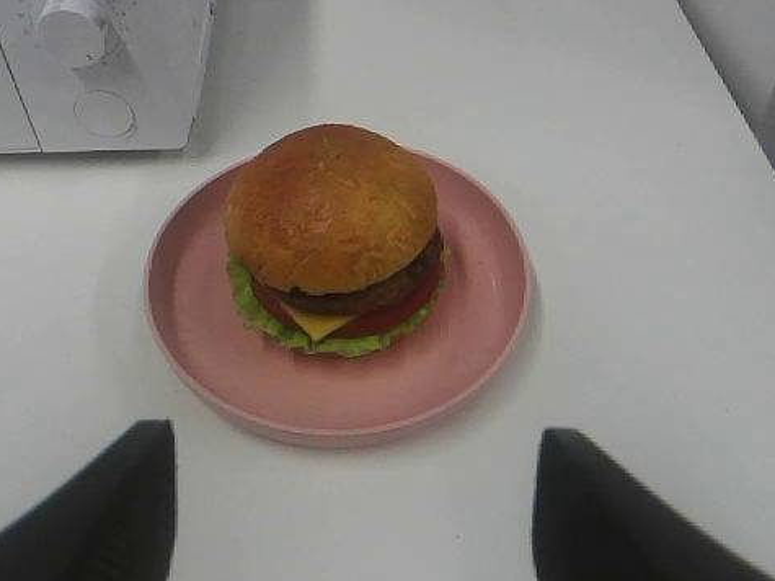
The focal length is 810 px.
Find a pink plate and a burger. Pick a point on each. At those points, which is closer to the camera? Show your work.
Pink plate: at (483, 323), depth ≈ 43.4 cm
Burger: at (332, 234), depth ≈ 36.6 cm
Depths: 36.6 < 43.4
Answer: burger
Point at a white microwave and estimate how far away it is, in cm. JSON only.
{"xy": [20, 22], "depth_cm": 45.0}
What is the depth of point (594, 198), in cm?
49.9
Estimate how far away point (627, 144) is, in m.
0.532
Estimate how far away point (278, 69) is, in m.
0.602
